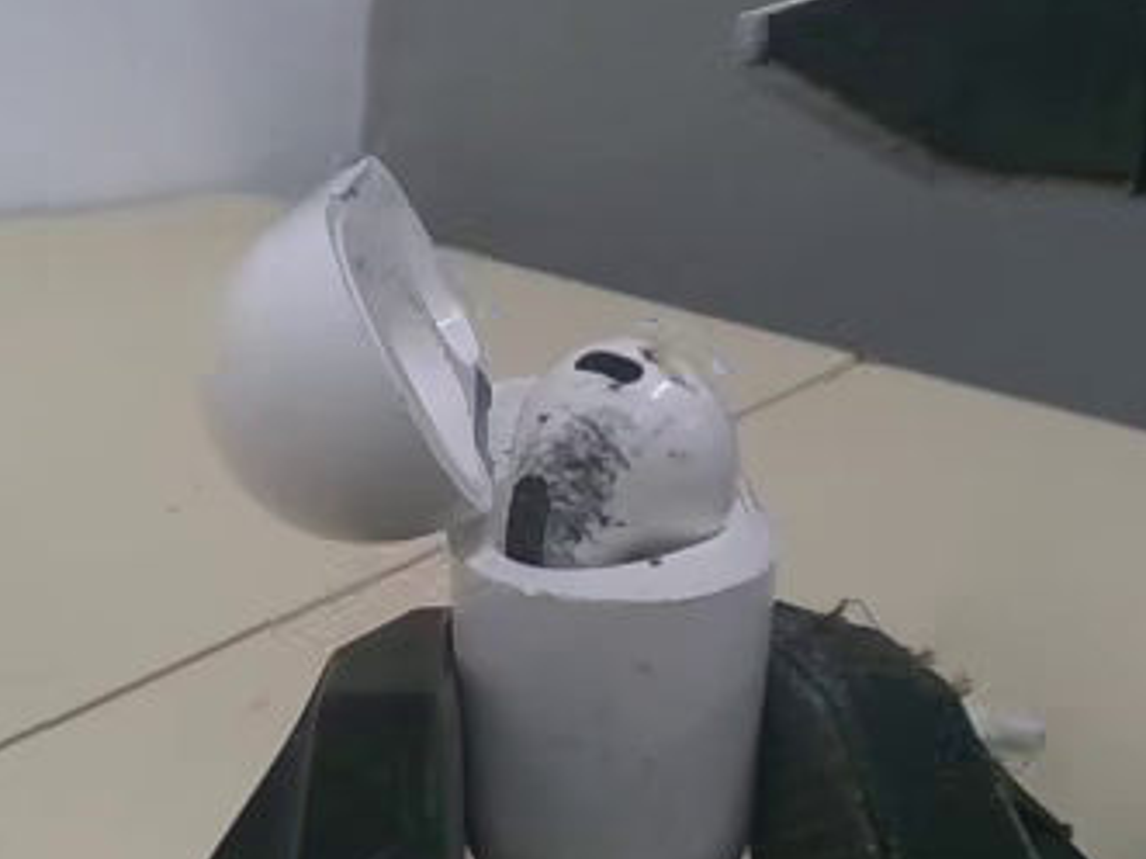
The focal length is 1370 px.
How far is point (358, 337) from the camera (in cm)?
7.5
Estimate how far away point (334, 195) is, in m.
0.079
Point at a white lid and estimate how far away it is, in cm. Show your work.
Location: (347, 400)
Edges: (270, 229), (417, 535)
Apparent size = √((417 - 270)² + (535 - 229)²) = 339 px
Actual size ≈ 1.9 cm
Distance from the camera = focal length × actual size / apparent size = 1370 × 1.9 / 339 = 7.7 cm
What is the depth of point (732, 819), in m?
0.082
